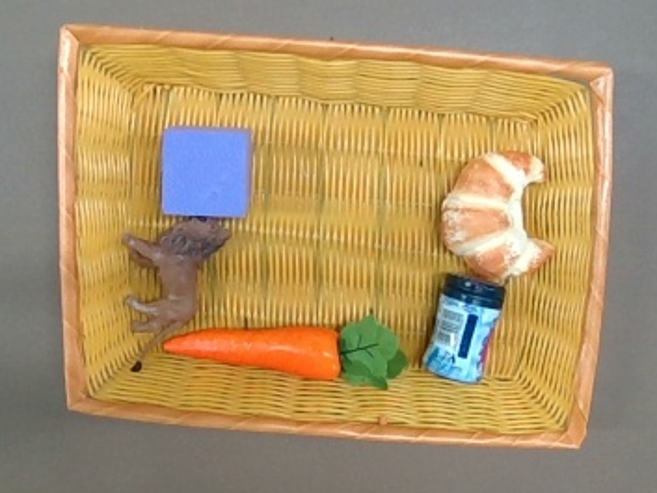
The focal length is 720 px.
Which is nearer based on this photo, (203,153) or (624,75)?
(203,153)

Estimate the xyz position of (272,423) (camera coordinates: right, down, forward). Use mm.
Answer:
(-41, 131, 531)

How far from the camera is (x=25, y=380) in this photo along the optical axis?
1.945 feet

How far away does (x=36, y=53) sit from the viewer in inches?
22.36

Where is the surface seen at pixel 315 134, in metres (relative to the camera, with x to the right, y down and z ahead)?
(-0.010, -0.087, 0.568)

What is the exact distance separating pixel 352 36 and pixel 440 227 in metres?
0.16

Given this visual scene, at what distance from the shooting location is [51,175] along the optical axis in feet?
1.89

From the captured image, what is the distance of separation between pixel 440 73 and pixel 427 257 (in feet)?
0.48

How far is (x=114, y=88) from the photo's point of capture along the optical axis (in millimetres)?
540

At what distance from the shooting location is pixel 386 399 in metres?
0.56

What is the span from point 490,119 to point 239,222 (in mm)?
214

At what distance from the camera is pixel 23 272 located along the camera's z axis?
23.01 inches

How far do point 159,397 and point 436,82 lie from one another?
0.31m

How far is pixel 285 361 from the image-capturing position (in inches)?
21.97

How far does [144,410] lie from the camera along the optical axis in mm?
530

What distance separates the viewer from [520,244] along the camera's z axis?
53.5 cm

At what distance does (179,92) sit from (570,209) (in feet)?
1.02

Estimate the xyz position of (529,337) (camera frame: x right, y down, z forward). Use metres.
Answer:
(0.162, 0.073, 0.573)

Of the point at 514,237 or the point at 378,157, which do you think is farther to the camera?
the point at 378,157

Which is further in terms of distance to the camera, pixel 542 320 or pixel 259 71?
pixel 542 320

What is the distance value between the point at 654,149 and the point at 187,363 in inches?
16.13
